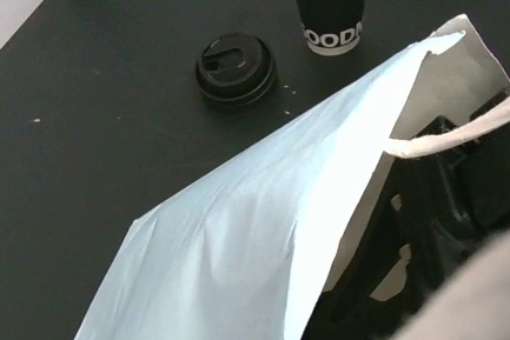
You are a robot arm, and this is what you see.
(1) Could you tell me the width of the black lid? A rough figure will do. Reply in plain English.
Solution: Around 8 centimetres, I'd say.
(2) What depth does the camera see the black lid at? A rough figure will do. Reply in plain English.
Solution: Somewhere near 48 centimetres.
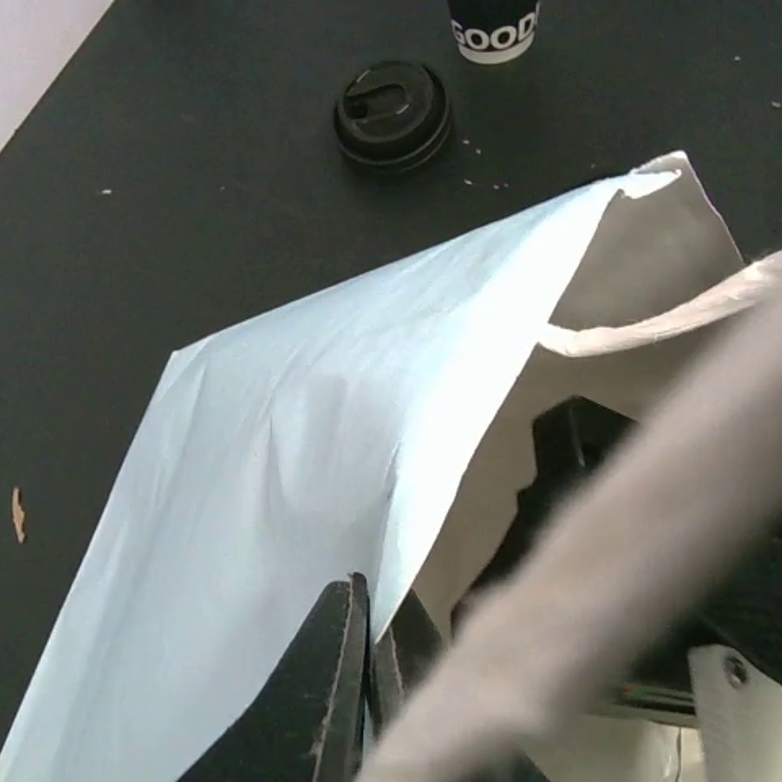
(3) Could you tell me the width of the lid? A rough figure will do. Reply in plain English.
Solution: Around 8 centimetres, I'd say.
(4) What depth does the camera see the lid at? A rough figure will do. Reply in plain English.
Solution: Somewhere near 45 centimetres.
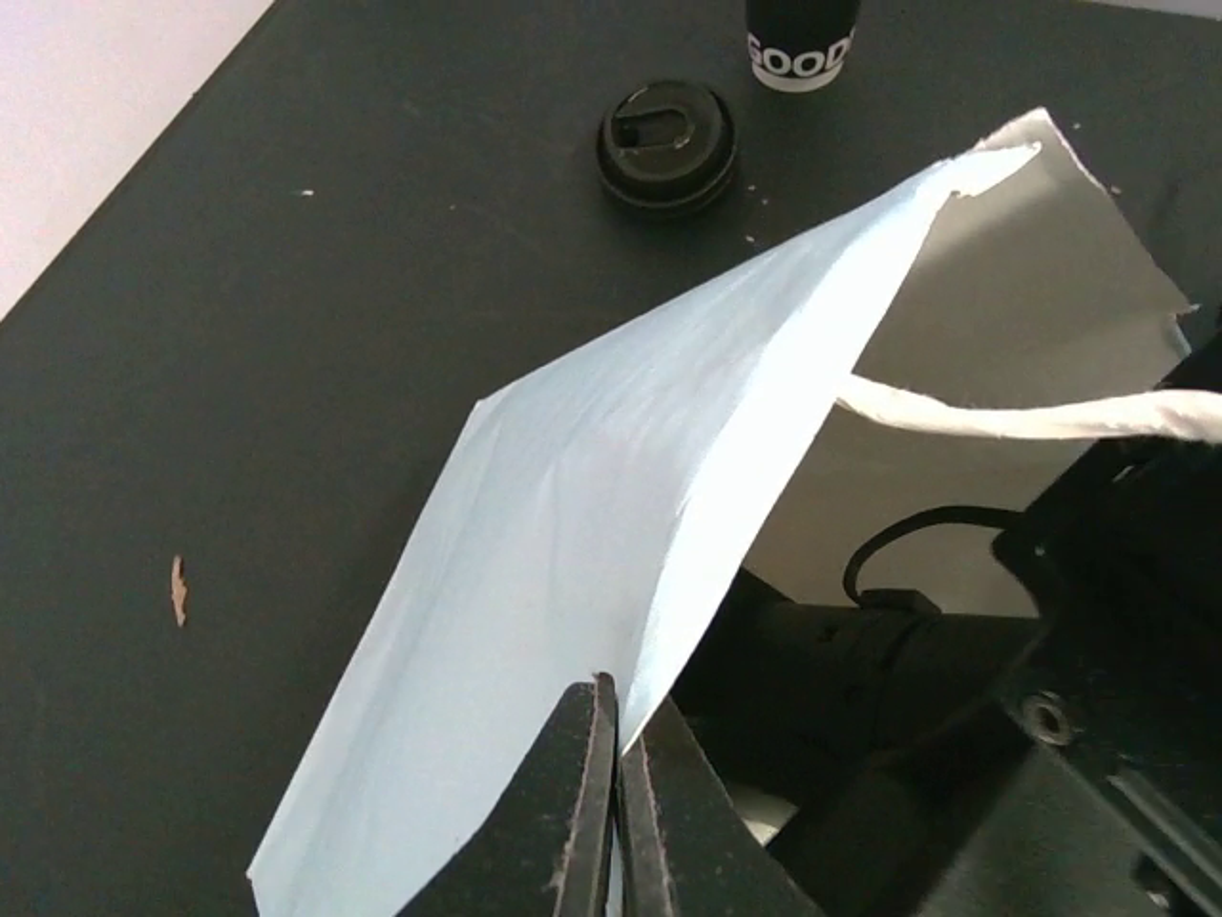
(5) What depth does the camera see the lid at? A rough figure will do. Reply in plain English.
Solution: Somewhere near 44 centimetres.
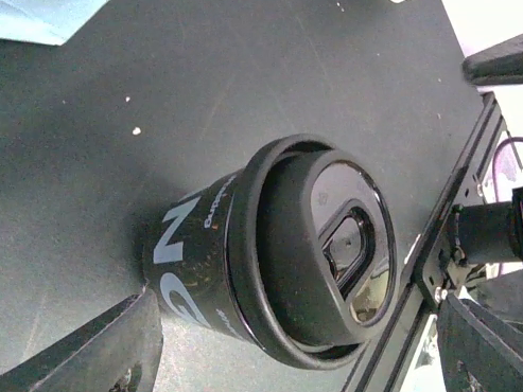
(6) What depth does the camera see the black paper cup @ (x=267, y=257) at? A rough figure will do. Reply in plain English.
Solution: Somewhere near 13 centimetres.
